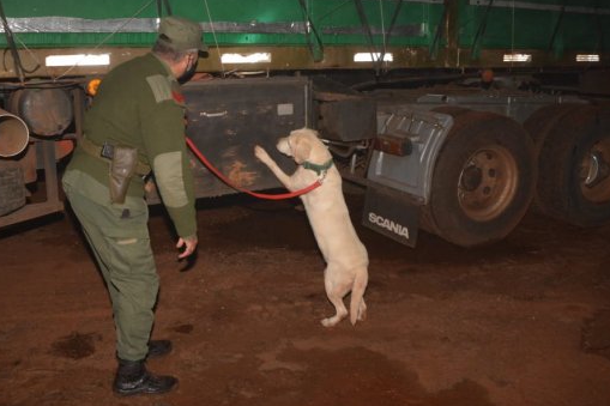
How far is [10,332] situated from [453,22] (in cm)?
476

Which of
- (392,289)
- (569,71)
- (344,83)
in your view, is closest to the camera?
(392,289)

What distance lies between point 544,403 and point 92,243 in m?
2.65

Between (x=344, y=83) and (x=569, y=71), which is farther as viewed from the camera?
(x=569, y=71)

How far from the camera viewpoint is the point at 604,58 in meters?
7.23

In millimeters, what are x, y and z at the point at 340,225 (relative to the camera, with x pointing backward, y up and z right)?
(-4168, -155, 245)

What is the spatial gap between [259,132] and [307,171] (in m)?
0.89

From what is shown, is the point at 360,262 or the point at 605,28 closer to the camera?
the point at 360,262

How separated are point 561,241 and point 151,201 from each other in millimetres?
4016

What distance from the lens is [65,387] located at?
349 centimetres

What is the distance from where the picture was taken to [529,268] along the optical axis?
537 cm

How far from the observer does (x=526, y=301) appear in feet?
15.4

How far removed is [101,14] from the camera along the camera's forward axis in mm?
4414

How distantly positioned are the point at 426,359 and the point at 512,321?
91cm

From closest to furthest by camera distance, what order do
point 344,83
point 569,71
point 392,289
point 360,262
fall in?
point 360,262, point 392,289, point 344,83, point 569,71

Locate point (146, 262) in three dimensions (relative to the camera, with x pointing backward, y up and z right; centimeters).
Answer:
(-341, -33, -88)

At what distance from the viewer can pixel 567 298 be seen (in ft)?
15.6

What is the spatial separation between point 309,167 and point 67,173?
1.58 metres

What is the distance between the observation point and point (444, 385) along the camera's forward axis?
11.6 feet

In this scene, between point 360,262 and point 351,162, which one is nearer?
point 360,262

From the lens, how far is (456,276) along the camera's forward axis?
522cm

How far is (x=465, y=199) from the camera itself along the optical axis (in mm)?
5677

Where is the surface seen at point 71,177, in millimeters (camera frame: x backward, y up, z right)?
(-3318, 136, -1261)
